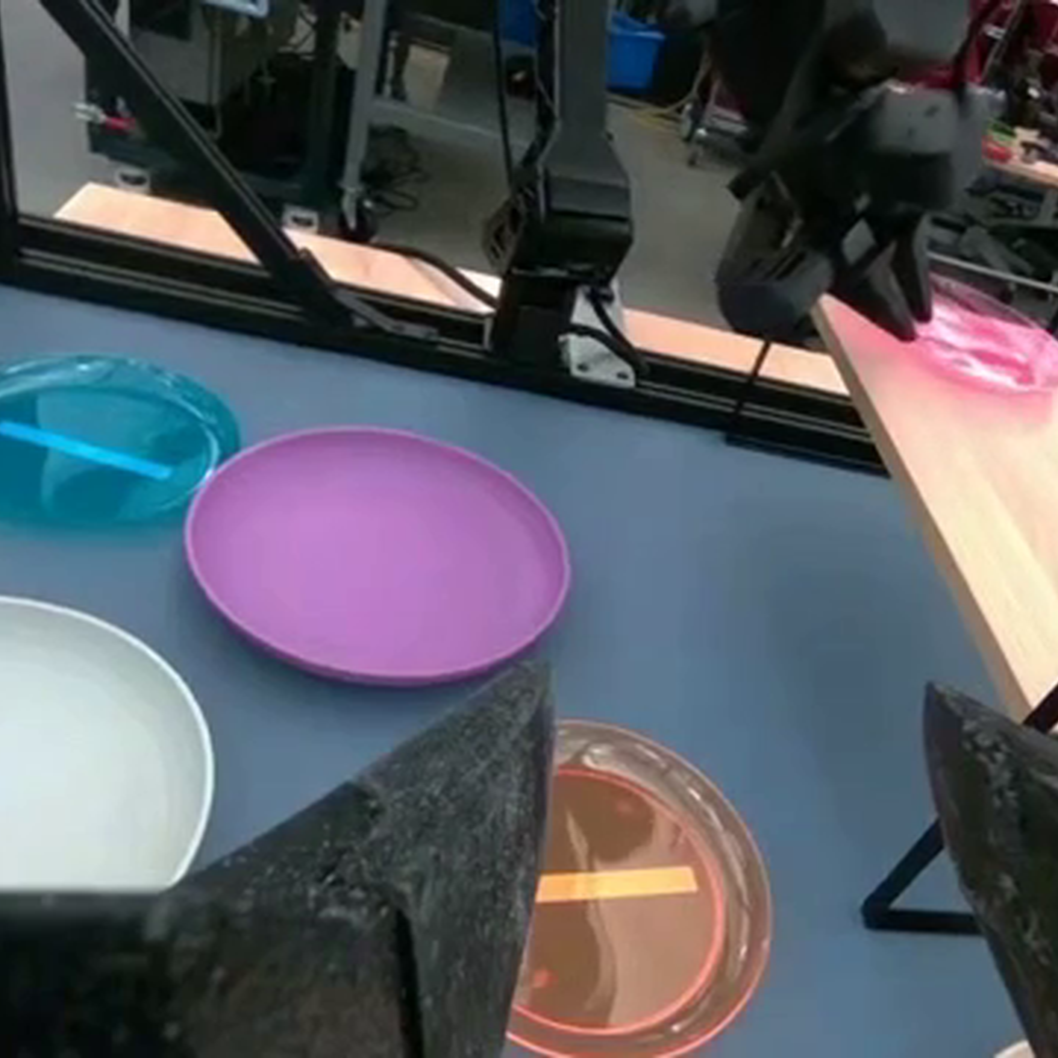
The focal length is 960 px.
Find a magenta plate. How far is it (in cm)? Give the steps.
Location: (377, 553)
Endpoints: (189, 556), (565, 556)
Span in pixels = 565 - 189 = 376 px
Actual span ~ 18.9 cm
Distance from the camera = focal length * actual span / span in pixels = 960 * 18.9 / 376 = 48.3 cm
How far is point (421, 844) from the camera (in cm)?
6.6
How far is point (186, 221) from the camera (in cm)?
72.2
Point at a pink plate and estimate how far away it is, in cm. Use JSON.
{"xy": [985, 342], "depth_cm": 60.3}
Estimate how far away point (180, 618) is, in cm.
44.3
